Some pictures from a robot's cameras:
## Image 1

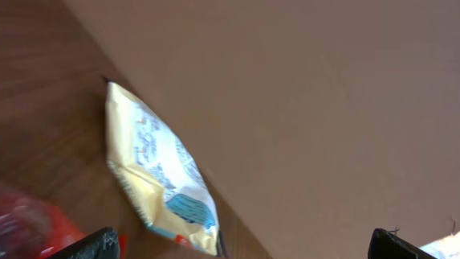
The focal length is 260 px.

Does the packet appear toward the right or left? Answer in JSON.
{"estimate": "left"}

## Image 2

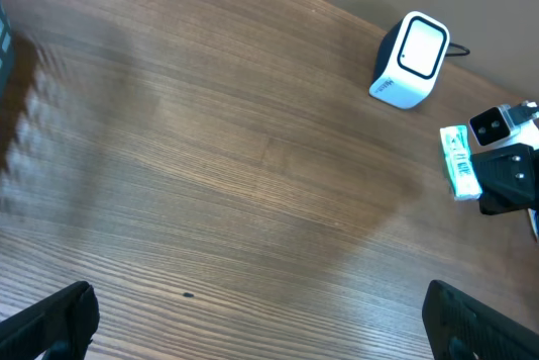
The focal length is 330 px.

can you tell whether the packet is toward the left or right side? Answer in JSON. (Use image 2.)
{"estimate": "right"}

